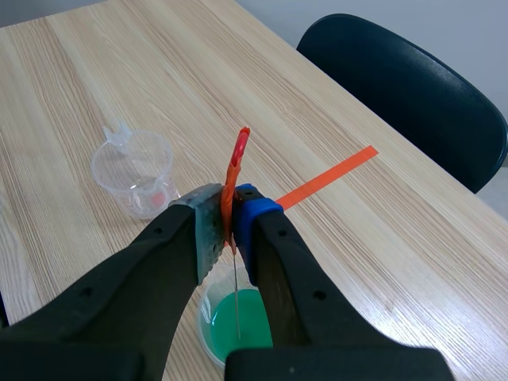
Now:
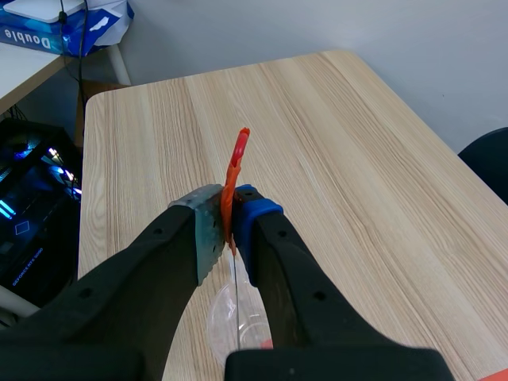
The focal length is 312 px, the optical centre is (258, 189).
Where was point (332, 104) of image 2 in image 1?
[192, 24]
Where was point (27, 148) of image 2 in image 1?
out of view
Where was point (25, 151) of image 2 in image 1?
out of view
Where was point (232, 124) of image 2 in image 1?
[102, 51]
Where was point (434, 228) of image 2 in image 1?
[277, 100]
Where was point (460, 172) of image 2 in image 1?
[296, 59]
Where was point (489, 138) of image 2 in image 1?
[312, 29]
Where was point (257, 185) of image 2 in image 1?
[132, 94]
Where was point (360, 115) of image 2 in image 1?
[216, 29]
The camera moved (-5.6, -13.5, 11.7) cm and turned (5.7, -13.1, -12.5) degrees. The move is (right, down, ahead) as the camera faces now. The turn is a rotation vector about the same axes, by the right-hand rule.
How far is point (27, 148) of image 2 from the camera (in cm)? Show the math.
Same point in image 1: out of view, so can't triangulate
Depth by eye ≈ 89.0 cm
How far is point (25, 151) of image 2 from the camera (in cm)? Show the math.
Same point in image 1: out of view, so can't triangulate
Depth by eye ≈ 88.3 cm
